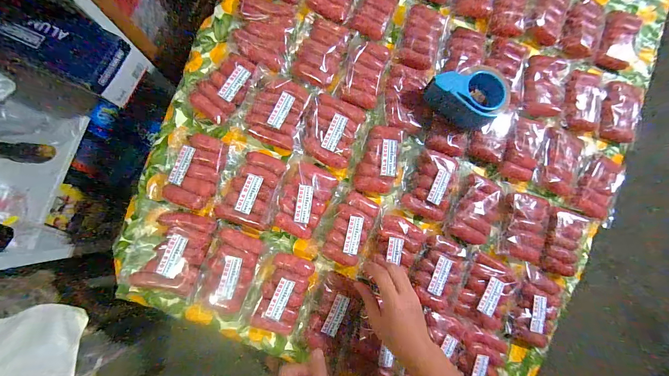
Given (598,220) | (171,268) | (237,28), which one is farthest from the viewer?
(598,220)

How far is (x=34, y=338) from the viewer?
52.1 centimetres

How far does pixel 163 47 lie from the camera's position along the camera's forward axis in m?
0.777

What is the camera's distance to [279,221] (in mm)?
506

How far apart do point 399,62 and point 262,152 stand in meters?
0.328

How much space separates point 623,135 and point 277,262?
0.783 m

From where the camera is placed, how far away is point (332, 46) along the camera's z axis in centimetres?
56.5

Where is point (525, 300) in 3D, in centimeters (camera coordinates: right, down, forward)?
(37.0, 21.8, 55.6)

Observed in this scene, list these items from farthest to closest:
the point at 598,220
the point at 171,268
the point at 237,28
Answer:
the point at 598,220 > the point at 237,28 > the point at 171,268

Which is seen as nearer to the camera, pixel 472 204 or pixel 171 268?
pixel 171 268

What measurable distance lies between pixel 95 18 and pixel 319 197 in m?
0.515

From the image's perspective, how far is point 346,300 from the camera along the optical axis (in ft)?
1.644

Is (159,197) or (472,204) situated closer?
(159,197)

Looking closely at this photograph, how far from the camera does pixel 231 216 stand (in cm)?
51.4

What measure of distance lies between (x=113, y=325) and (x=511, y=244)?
2.983 ft

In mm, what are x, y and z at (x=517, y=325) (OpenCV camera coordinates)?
(351, 264, 551)

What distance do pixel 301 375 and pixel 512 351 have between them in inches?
16.34

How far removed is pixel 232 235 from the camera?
506mm

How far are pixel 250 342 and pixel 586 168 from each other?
2.459 feet

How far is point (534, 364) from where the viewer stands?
560 mm

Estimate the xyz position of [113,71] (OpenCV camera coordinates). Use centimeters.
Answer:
(-42.0, -22.0, 54.4)

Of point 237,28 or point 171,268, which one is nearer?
point 171,268

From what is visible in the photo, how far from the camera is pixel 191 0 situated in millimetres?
797
